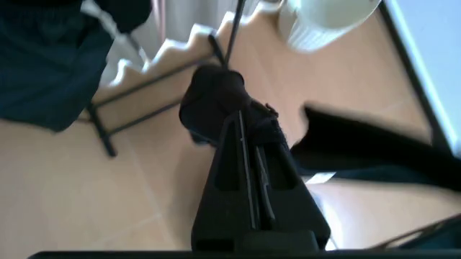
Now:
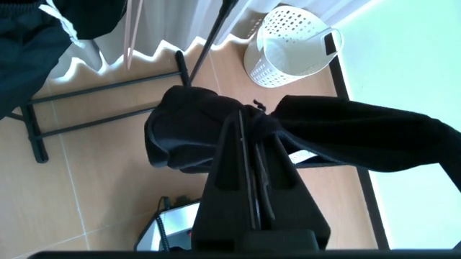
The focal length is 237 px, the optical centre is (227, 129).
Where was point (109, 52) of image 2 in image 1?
[148, 48]
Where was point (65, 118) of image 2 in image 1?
[123, 116]
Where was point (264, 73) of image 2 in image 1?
[302, 35]
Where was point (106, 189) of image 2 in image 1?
[168, 174]
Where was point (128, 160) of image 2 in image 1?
[183, 145]
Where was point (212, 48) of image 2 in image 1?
[242, 23]
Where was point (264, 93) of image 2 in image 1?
[305, 58]
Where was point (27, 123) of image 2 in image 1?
[95, 125]
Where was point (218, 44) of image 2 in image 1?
[248, 17]
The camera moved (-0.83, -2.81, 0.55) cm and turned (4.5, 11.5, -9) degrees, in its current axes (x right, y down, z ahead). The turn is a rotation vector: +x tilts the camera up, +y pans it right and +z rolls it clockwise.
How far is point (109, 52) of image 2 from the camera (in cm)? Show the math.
In image 1: (148, 48)
Lens distortion: small
Corrected for the turn = (148, 48) rotated by (-4.5, -11.5, 9) degrees = (107, 46)
Parallax in y = 46 − 52 = -6 px, too small to triangulate
Depth ≈ 108.6 cm
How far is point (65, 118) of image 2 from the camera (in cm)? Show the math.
In image 1: (123, 116)
Lens distortion: small
Corrected for the turn = (123, 116) rotated by (-4.5, -11.5, 9) degrees = (63, 112)
Parallax in y = 112 − 118 = -6 px, too small to triangulate
Depth ≈ 113.5 cm
